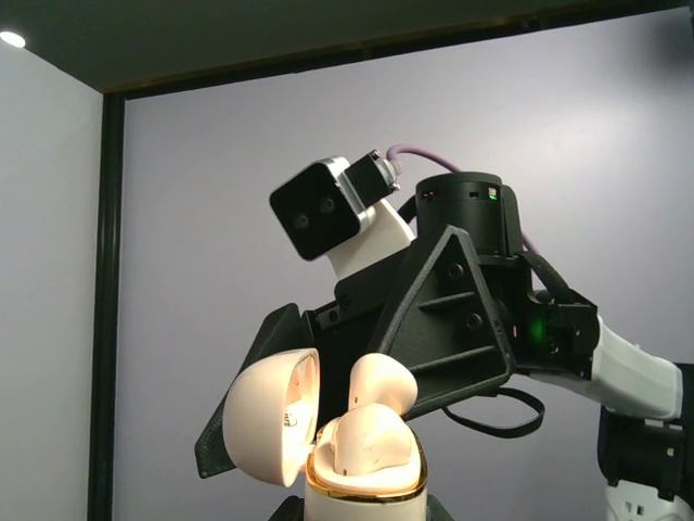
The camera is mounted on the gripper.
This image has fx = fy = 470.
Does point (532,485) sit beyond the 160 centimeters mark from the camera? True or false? False.
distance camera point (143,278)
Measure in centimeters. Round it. 89
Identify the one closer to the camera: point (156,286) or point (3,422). point (3,422)
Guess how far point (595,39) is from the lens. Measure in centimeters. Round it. 71
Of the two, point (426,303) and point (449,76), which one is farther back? point (449,76)
